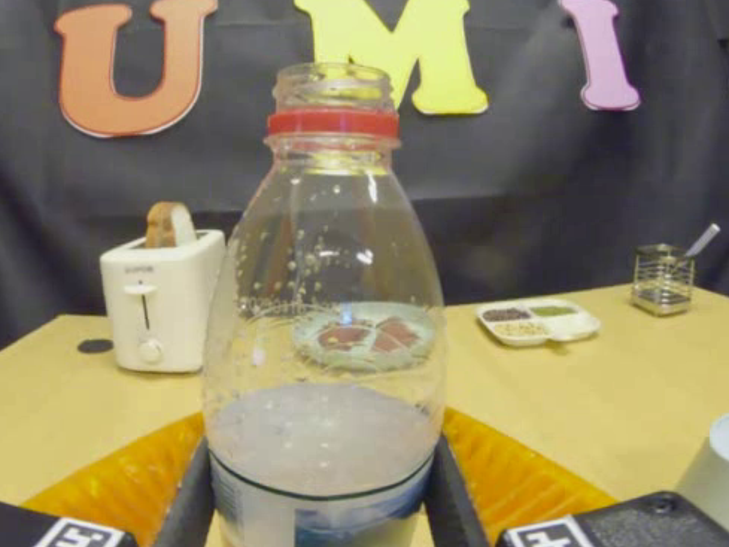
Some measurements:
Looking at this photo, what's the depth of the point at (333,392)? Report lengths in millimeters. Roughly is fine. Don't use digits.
ninety-eight millimetres
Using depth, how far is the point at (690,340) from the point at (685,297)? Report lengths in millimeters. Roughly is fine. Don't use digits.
one hundred fifty-three millimetres
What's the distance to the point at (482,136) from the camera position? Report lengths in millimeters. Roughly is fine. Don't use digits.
eight hundred thirty millimetres
